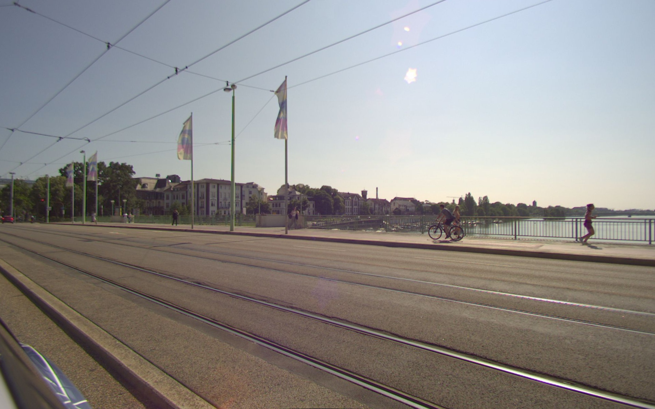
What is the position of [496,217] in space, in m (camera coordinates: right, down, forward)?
(9.09, 0.75, 17.76)

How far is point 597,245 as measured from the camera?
536 inches

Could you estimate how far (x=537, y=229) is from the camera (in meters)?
16.6

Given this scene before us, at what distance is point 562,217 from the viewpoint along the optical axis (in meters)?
15.9

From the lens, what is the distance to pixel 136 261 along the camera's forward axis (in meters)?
9.75

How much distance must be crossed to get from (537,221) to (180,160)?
2624 cm

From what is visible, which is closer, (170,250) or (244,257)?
(244,257)

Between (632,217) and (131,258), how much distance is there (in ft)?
63.3

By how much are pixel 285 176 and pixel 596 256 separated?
15.8m

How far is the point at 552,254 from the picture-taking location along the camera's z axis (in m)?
11.8

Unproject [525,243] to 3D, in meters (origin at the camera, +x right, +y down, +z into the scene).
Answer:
(8.76, 1.69, 14.66)

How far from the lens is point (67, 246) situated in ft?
47.0

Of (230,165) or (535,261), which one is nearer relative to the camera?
(535,261)

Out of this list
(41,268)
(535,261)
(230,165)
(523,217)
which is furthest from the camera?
(230,165)

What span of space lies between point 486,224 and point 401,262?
32.5 ft

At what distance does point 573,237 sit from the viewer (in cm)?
1423

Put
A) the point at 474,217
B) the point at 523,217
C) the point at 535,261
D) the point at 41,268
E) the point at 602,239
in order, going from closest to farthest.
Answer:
the point at 41,268 < the point at 535,261 < the point at 602,239 < the point at 523,217 < the point at 474,217

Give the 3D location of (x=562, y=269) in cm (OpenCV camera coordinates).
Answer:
(648, 173, 920)

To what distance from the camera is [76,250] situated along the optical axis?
13.1 m

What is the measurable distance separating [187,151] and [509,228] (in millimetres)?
24962

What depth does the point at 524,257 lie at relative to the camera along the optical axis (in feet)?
39.7

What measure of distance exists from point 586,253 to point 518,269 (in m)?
4.23
